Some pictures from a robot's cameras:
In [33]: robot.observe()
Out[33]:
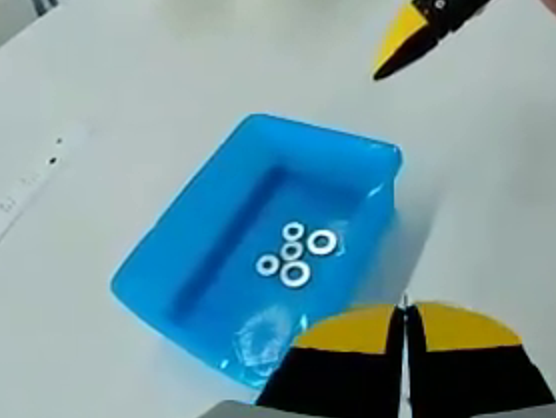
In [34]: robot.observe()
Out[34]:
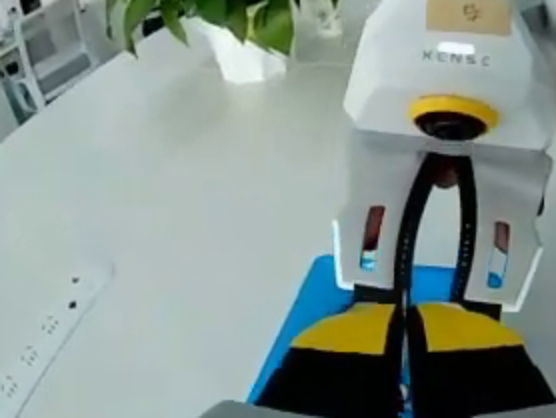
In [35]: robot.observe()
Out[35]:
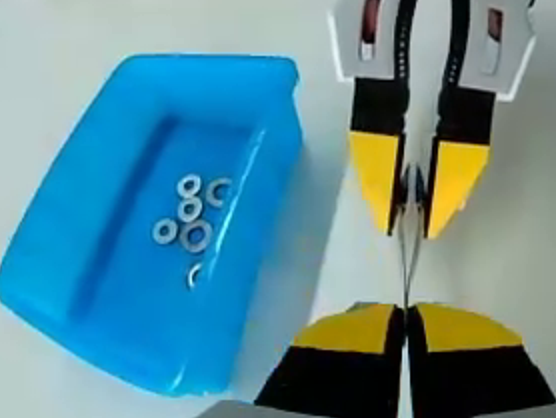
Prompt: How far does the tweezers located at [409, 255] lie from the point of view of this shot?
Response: Around 19.3 centimetres

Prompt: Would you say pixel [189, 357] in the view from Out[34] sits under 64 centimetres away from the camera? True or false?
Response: True

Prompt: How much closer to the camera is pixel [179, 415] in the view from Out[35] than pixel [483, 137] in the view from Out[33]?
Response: 12.8 centimetres

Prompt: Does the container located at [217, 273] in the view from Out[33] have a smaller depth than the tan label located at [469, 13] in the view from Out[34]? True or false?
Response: False

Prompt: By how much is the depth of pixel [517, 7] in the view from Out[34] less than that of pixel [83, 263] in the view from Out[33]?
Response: 23.1 centimetres

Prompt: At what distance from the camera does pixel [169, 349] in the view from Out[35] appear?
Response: Around 19.6 centimetres

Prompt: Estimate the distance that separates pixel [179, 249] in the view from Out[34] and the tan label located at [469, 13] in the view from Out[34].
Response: Around 35.8 centimetres

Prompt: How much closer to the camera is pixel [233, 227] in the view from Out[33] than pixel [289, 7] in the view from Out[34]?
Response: 21.2 centimetres

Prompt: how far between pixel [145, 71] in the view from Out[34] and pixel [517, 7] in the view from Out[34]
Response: Around 89.0 centimetres

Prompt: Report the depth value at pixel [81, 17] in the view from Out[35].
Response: Around 42.3 centimetres

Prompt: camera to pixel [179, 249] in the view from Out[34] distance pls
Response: Around 41.0 centimetres

